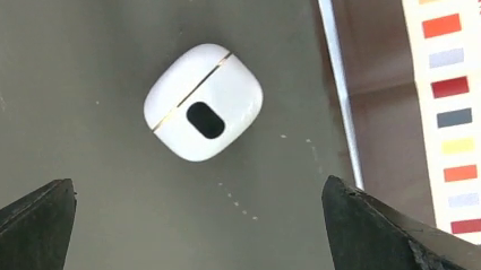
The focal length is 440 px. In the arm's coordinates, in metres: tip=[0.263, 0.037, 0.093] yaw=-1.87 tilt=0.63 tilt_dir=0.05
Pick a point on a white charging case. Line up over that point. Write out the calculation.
White charging case: at (206, 99)
Where the gripper would land: (228, 141)
Gap right in the picture: about -0.009 m
Gap up in the picture: about 0.019 m
Picture right, in the arm's axes = (cos(yaw), sin(yaw)) = (cos(-1.87), sin(-1.87)) = (-0.295, -0.956)
Picture up, in the arm's axes = (-sin(yaw), cos(yaw)) = (0.956, -0.295)
Move = gap right * picture right + gap up * picture up = -0.009 * (-0.295, -0.956) + 0.019 * (0.956, -0.295) = (0.021, 0.003) m
Goal = tip + move = (0.263, 0.037) + (0.021, 0.003) = (0.284, 0.040) m
Distance to move = sqrt(0.021^2 + 0.003^2) = 0.021 m
Already lined up (within 0.02 m)? 0.021 >= 0.02, so no
